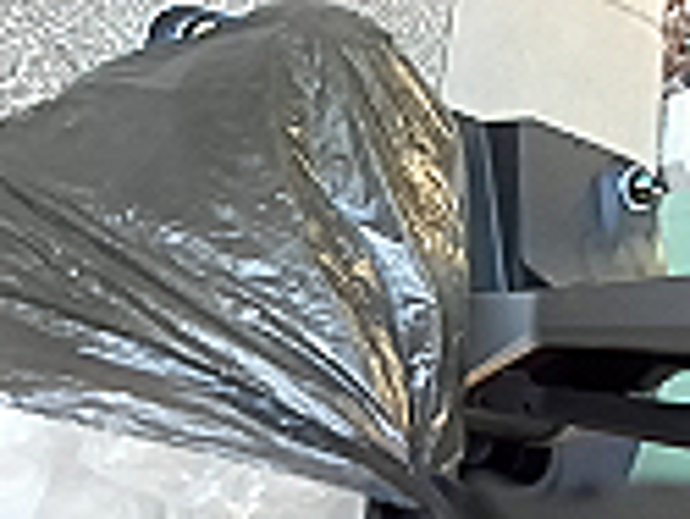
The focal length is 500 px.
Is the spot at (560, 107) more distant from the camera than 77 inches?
no

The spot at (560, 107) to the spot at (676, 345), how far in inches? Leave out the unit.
36.4

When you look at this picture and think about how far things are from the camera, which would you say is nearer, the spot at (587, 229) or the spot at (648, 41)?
spot at (587, 229)

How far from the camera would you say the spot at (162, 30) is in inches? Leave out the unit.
17.9

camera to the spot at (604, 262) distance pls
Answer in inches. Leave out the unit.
23.9

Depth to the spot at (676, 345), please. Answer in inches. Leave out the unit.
9.0

